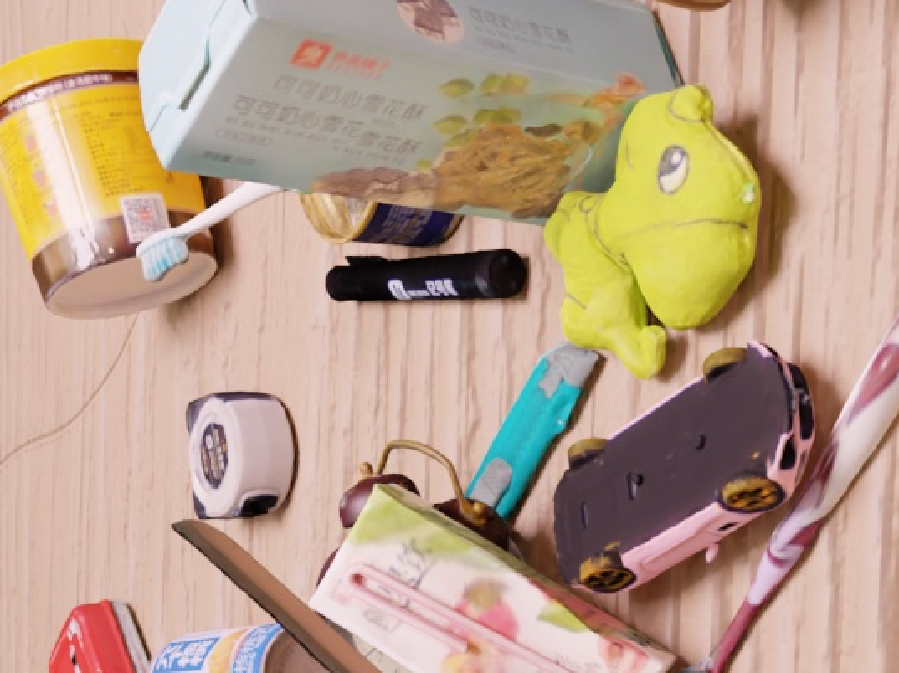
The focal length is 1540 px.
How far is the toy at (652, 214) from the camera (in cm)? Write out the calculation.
Edges: (729, 137), (570, 342)
True span ~ 8.9 cm
Span in pixels = sqrt((729 - 570)**2 + (342 - 137)**2) = 259 px
Depth = focal length * true span / span in pixels = 1540 * 8.9 / 259 = 52.9 cm
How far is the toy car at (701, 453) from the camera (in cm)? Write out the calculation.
Edges: (557, 561), (811, 393)
True span ~ 10.3 cm
Span in pixels = sqrt((811 - 557)**2 + (561 - 393)**2) = 305 px
Depth = focal length * true span / span in pixels = 1540 * 10.3 / 305 = 52.0 cm
